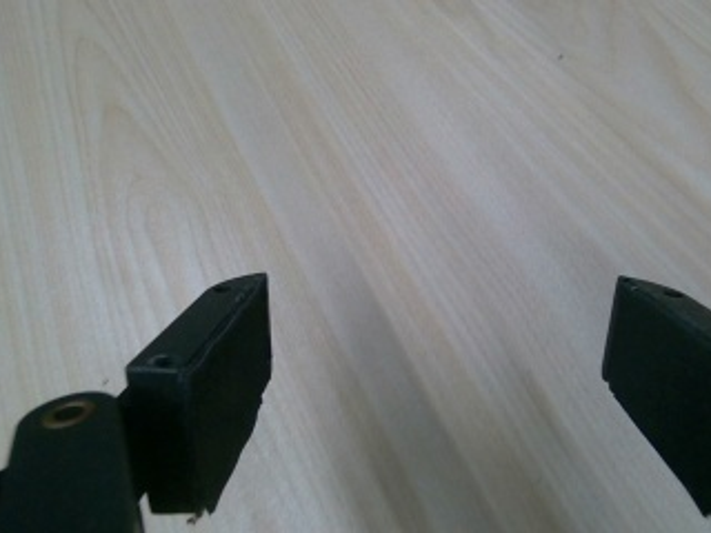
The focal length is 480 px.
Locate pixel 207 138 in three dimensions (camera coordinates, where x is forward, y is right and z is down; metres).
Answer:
(0.179, -0.053, -0.046)

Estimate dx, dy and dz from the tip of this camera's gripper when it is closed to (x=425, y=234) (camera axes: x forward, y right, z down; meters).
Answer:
(0.039, 0.005, -0.017)

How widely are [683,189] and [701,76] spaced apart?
0.047m

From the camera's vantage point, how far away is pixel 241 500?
0.430ft

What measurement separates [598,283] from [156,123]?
0.164 meters

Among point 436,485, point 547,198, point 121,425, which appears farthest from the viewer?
point 547,198

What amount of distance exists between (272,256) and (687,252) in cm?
12.7

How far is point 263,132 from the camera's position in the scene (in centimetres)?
17.6

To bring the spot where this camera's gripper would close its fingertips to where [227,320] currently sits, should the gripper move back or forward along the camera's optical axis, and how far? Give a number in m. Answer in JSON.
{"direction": "back", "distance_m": 0.032}

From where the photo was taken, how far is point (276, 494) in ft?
0.427

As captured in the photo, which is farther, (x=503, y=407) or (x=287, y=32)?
(x=287, y=32)

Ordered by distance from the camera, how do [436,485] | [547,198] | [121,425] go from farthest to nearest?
1. [547,198]
2. [436,485]
3. [121,425]

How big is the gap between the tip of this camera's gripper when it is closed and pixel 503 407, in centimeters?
4.3

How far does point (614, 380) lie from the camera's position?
90 millimetres

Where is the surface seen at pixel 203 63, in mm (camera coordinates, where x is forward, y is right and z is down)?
(193, -59, -80)

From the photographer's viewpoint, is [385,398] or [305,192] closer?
[385,398]

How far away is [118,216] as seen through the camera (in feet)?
0.565

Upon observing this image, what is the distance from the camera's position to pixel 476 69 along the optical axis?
17.1 centimetres

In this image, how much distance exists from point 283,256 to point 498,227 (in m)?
0.068

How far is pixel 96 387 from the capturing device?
0.149m

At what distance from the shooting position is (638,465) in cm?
11.8

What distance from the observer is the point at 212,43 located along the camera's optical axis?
0.645 feet

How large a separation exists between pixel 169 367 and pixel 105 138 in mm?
151

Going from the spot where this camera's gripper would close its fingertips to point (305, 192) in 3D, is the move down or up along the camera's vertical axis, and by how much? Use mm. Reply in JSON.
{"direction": "up", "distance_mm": 31}

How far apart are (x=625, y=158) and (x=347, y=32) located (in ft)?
0.370

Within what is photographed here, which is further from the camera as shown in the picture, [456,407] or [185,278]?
[185,278]

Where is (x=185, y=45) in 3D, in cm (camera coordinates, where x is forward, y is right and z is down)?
(19.9, -6.8, -8.9)
